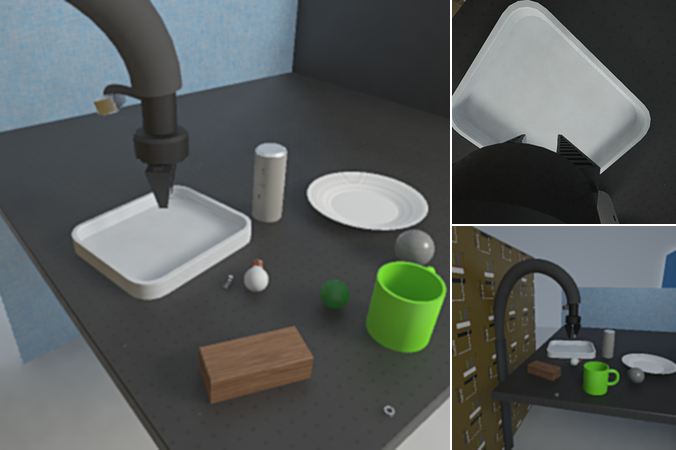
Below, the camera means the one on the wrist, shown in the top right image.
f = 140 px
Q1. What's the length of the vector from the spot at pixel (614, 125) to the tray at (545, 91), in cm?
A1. 12.4

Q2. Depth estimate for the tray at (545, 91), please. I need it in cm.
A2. 21.1

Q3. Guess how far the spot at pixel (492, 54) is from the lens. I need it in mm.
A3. 190

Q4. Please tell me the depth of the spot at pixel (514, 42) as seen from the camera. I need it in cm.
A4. 19.3

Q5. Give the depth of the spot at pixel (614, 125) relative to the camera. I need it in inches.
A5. 8.8

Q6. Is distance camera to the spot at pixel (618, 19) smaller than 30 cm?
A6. yes

